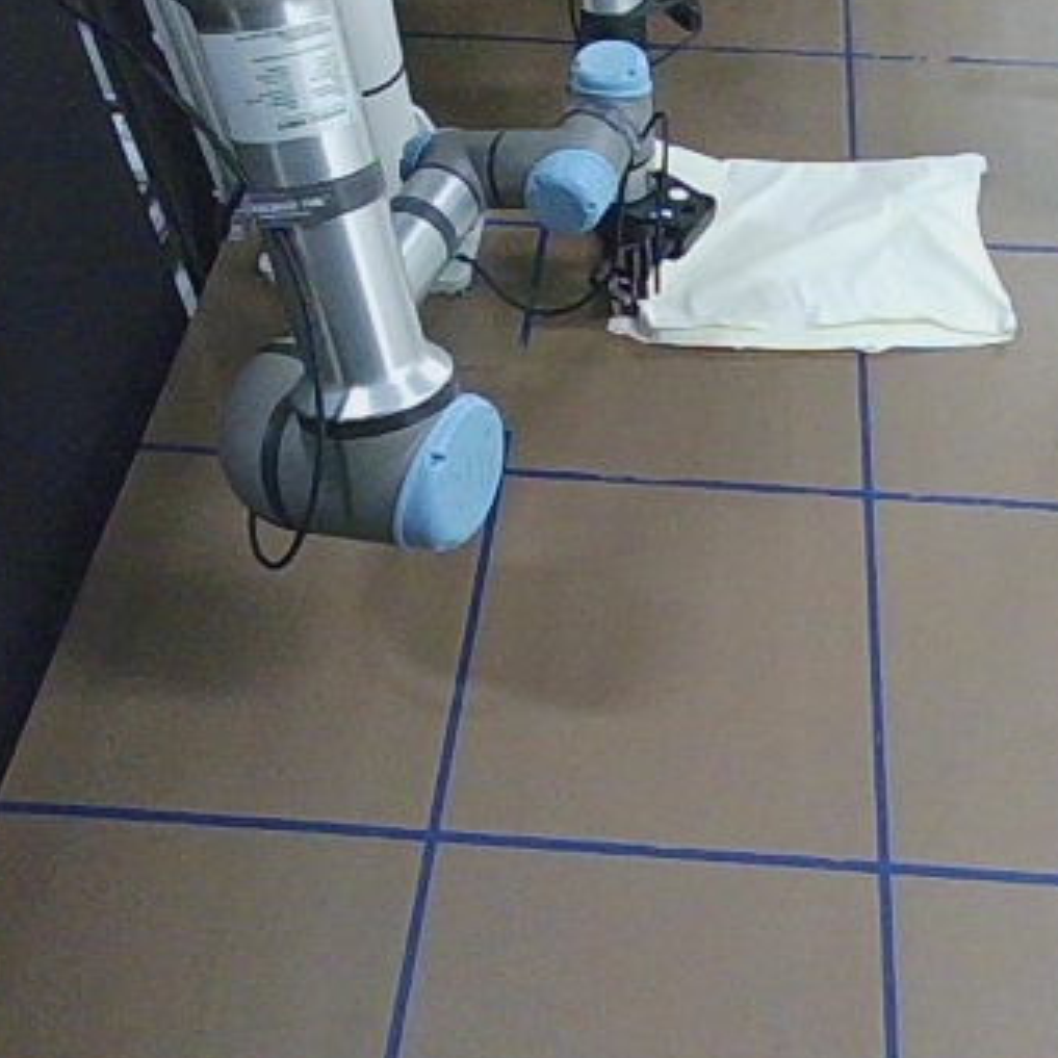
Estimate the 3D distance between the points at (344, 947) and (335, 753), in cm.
17.5
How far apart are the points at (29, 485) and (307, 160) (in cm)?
62.7
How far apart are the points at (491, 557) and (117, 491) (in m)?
0.426
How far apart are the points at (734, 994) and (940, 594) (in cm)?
44.1
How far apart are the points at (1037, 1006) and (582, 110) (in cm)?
88.7
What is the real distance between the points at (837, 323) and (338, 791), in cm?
76.5
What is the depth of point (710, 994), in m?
0.946
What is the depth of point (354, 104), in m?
0.702
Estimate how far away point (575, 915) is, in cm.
98.2
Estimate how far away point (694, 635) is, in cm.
113.8
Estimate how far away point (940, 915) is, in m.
0.981
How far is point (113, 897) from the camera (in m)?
0.988
